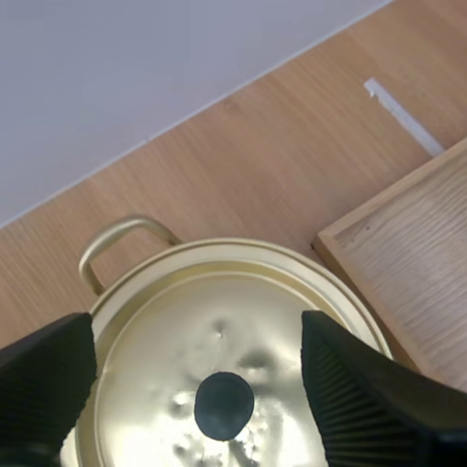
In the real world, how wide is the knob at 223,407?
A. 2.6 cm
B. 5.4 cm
A. 2.6 cm
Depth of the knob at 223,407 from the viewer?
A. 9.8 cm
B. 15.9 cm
B. 15.9 cm
